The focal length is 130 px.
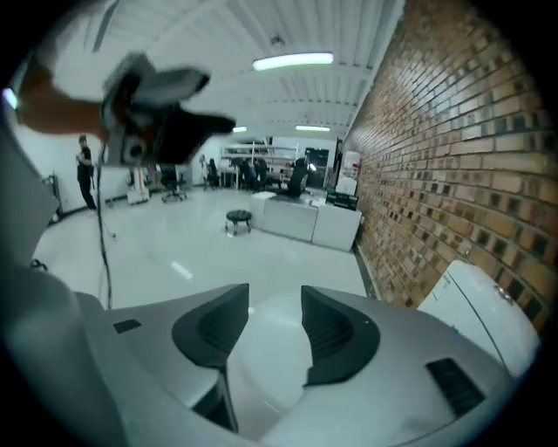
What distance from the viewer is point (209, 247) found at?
51.09 inches

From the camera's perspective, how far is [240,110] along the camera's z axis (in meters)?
3.547

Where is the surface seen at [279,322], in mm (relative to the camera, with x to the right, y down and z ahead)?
(29, 611, 667)

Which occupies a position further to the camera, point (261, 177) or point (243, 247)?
point (261, 177)

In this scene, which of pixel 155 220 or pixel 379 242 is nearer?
pixel 379 242

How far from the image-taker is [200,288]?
2.658ft

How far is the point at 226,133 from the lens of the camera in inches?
5.83

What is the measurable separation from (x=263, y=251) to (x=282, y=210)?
1.843 feet

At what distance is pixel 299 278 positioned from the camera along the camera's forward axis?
3.401 feet

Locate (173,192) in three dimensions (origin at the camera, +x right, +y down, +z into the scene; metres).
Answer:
(-2.603, -0.708, 2.848)

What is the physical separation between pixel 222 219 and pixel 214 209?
558 mm

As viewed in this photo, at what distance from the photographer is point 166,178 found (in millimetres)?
2612

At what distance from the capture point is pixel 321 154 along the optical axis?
487.5 centimetres

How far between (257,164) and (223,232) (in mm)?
3045

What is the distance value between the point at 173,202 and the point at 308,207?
9.720ft

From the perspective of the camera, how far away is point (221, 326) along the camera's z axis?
6.9 centimetres

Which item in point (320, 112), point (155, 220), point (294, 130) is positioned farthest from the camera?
point (294, 130)
